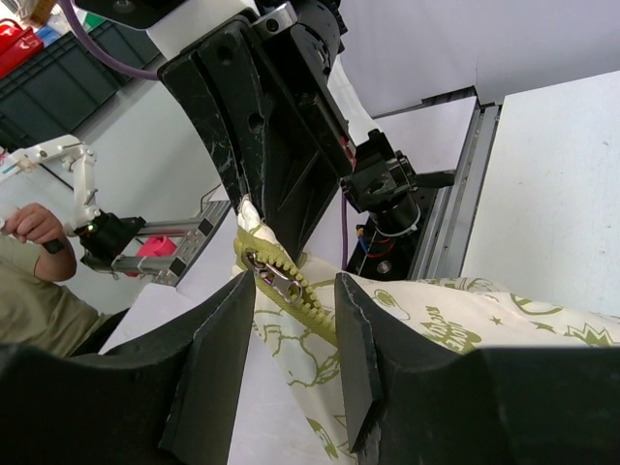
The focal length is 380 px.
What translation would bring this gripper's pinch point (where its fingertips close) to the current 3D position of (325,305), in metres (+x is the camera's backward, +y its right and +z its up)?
(-0.018, 0.013, -0.013)

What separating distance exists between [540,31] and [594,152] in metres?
0.230

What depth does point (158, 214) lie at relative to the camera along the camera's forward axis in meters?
2.349

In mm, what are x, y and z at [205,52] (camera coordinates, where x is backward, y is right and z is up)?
(-175, -49, 86)

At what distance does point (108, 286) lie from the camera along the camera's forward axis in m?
2.079

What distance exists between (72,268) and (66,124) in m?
1.239

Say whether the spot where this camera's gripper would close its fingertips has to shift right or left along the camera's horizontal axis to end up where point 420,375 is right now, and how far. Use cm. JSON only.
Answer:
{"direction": "right", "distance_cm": 2.0}

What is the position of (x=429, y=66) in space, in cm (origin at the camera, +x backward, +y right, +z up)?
(-67.7, 21.4, 30.8)

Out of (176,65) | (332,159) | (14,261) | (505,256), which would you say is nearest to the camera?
(176,65)

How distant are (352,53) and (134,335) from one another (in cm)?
68.0

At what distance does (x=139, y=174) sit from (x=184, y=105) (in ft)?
7.537

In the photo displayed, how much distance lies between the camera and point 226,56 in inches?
6.96

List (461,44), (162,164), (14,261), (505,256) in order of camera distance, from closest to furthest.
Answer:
(505,256)
(461,44)
(14,261)
(162,164)

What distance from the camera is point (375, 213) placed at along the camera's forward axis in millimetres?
505

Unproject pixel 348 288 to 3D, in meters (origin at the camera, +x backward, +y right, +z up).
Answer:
(-0.124, 0.012, -0.016)

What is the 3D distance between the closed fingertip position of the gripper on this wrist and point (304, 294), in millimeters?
15

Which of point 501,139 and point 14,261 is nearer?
point 501,139

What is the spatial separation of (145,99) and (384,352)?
256.1cm

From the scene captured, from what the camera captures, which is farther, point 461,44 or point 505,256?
point 461,44

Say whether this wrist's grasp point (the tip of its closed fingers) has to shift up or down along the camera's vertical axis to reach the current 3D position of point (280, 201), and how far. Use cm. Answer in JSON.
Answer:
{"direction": "up", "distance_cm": 3.5}

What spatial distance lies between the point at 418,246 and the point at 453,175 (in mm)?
113

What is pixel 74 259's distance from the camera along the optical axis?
103.2 cm

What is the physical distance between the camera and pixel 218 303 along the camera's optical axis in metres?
0.106

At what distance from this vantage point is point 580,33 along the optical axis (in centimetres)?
54.7

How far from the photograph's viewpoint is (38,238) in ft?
3.023

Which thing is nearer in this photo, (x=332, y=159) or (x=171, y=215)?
(x=332, y=159)

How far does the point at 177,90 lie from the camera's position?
191 millimetres
